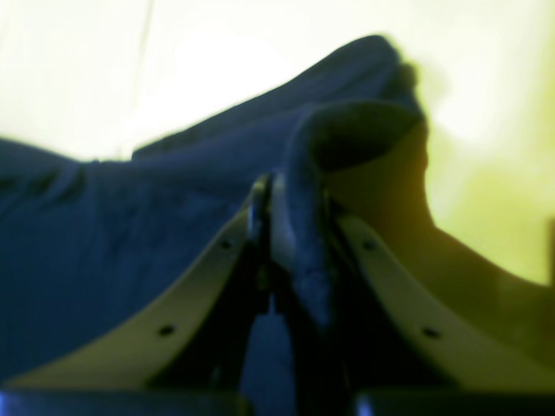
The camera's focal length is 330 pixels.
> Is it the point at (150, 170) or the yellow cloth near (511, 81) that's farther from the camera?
The point at (150, 170).
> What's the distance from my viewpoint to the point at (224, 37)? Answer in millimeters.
205 mm.
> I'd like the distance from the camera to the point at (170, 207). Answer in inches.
7.3 in.
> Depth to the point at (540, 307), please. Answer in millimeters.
115 mm.
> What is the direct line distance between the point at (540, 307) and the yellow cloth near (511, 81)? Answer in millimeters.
88 mm.
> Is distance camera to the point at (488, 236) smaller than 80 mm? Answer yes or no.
No.
